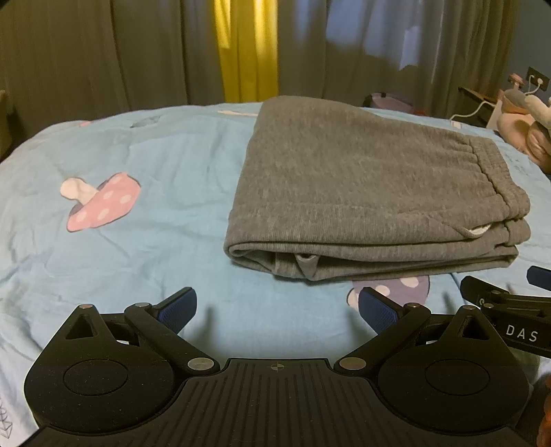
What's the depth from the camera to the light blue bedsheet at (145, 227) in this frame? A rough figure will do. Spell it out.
two hundred thirty-five millimetres

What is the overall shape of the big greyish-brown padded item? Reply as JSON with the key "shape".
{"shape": "rounded rectangle"}

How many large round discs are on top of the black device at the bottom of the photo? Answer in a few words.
Two discs

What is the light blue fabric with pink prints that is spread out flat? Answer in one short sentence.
It is a bedsheet.

